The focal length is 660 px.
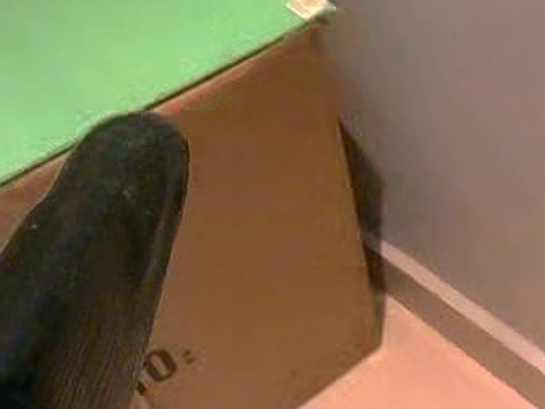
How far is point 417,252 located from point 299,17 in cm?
42.2

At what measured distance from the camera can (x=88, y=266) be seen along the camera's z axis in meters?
0.07

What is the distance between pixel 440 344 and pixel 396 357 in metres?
0.06

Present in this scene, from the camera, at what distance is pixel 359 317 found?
0.80 metres

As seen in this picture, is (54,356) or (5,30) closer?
(54,356)

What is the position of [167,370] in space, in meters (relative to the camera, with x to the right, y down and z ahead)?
(-0.094, 0.150, 0.635)

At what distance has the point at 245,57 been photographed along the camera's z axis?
18.17 inches

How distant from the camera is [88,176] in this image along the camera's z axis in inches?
3.19

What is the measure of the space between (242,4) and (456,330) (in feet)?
1.70

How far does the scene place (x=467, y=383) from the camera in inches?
32.07

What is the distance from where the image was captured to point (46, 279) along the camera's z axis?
67mm

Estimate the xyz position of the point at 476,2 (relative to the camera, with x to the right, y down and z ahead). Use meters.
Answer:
(0.154, -0.152, 0.473)

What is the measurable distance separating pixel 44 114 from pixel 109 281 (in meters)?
0.40

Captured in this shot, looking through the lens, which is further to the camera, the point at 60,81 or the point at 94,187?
the point at 60,81

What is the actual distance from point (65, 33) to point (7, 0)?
0.10 metres

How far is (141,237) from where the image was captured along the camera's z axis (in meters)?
0.08

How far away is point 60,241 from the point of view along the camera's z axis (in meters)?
0.07

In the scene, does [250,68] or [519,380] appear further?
[519,380]

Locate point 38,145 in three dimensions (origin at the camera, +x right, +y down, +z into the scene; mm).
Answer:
(-146, -38, 425)

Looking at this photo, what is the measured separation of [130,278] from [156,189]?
0.01 m

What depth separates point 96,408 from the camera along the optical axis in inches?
2.81

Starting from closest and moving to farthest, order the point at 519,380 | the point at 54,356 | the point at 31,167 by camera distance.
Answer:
the point at 54,356 → the point at 31,167 → the point at 519,380

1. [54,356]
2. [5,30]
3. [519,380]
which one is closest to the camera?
[54,356]
